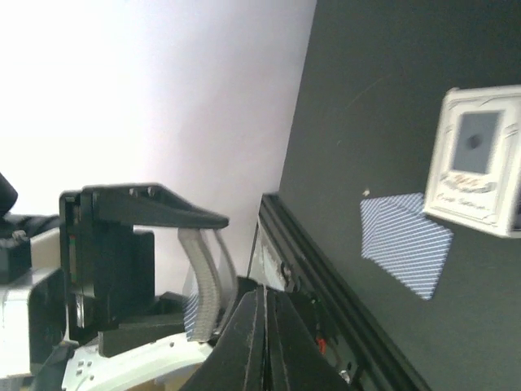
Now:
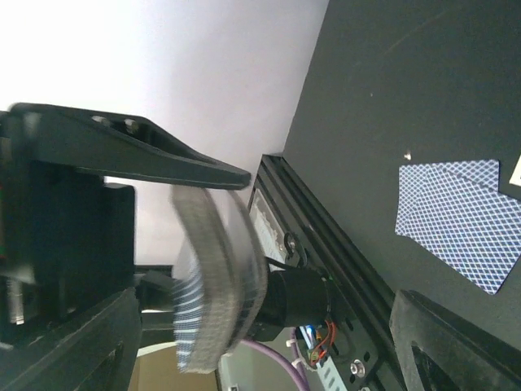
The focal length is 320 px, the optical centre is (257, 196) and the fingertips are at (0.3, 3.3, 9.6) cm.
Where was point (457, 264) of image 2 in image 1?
[403, 278]
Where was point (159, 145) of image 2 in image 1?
[168, 203]
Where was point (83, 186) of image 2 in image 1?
[122, 233]
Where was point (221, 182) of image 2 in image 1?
[208, 225]
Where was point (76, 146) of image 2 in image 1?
[119, 209]
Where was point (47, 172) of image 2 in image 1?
[102, 225]
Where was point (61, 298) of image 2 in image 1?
[108, 309]
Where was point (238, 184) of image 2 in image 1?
[219, 225]
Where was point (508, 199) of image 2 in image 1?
[431, 223]
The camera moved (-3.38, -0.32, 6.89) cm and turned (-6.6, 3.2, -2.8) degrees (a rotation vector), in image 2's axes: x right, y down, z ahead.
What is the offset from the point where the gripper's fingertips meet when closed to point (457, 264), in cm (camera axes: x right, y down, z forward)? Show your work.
Same point in image 1: (403, 278)
Lens distortion: small
Without the rotation = (403, 278) rotated by (6.6, -3.2, 2.8) degrees = (376, 245)
Parallax in x = 376 - 457 = -81 px
Pixels from centre = 376 - 257 = 119 px
Depth = (focal length * move right - pixels from centre * move ahead) / parallax = (320 * (-3.38) - 119 * 6.89) / (-81) = (-1081.6 - 819.91) / (-81) = -1901.51 / (-81) = 23.5 cm
Right of the camera: about 15.0 cm
Down from the camera: about 5.0 cm
From the fingertips = (right, down, depth) - fingertips = (15.0, 5.0, 23.5) - (0.3, 3.3, 9.6) = (14.7, 1.7, 13.9) cm
Would closing now pinch that exact spot? no
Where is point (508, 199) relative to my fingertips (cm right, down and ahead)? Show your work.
Same point in image 1: (431, 223)
Lens distortion: small
Without the rotation = (431, 223) rotated by (6.6, -3.2, 2.8) degrees = (407, 194)
Parallax in x = 407 - 508 = -101 px
Pixels from centre = 407 - 257 = 150 px
Depth = (focal length * move right - pixels from centre * move ahead) / parallax = (320 * (-3.38) - 150 * 6.89) / (-101) = (-1081.6 - 1033.5) / (-101) = -2115.1 / (-101) = 20.9 cm
Right of the camera: about 16.7 cm
Down from the camera: about 0.2 cm
From the fingertips = (right, down, depth) - fingertips = (16.7, 0.2, 20.9) - (0.3, 3.3, 9.6) = (16.4, -3.1, 11.3) cm
Would closing now pinch that exact spot? no
